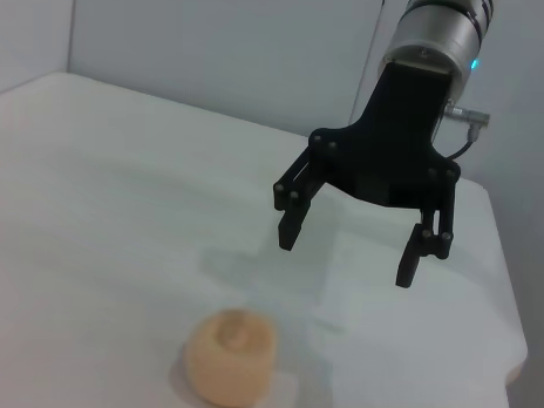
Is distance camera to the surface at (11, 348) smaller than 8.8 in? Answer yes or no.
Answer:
No.
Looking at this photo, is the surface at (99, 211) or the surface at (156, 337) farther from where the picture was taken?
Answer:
surface at (99, 211)
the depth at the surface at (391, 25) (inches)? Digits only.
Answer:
39.1
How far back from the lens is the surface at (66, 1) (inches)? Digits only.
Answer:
41.7
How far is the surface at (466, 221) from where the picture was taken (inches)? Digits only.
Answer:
36.3
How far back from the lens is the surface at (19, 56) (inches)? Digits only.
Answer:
38.4
